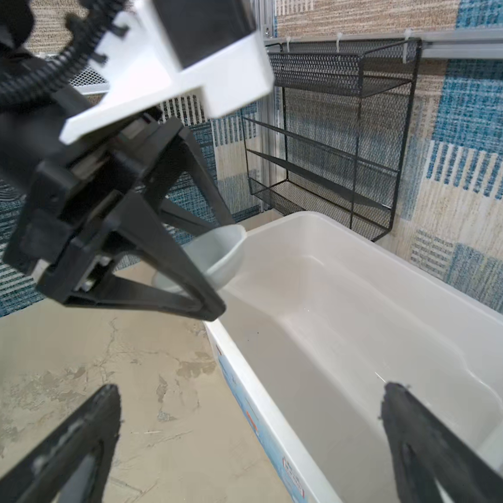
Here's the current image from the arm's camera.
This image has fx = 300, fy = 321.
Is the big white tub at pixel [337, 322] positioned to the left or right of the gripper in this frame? right
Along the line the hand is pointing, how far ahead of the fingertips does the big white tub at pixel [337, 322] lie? approx. 30.2cm
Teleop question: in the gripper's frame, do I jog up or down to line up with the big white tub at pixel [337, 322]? down
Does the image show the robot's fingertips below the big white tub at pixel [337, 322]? yes
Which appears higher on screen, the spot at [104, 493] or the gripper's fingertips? the gripper's fingertips
